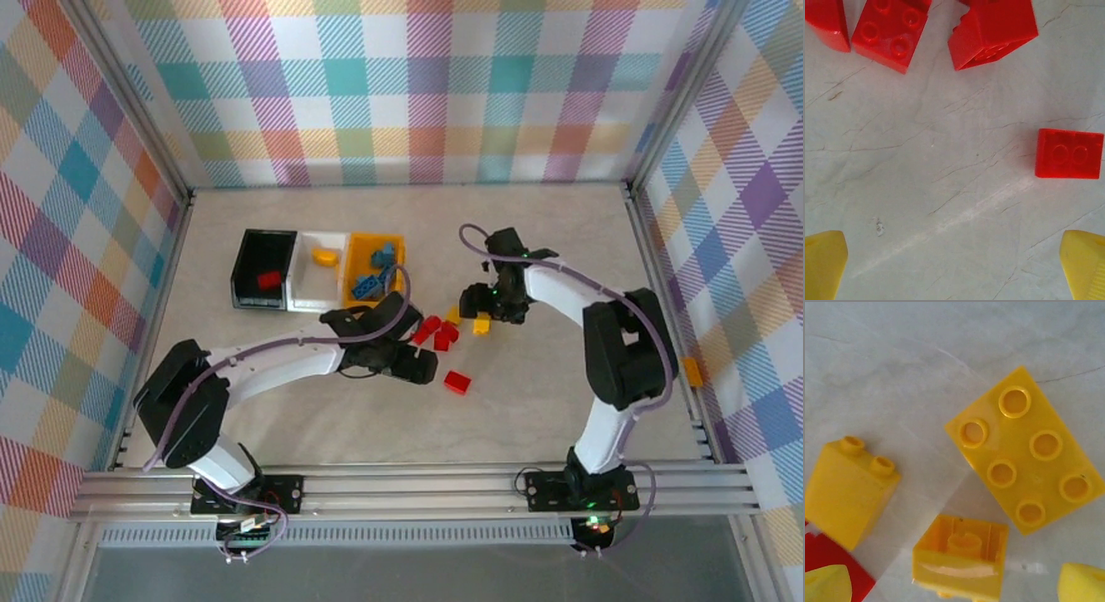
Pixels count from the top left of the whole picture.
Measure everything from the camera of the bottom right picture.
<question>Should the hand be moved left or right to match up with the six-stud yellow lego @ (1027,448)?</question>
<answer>right</answer>
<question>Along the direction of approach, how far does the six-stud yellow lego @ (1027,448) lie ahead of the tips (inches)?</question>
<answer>0.6in</answer>
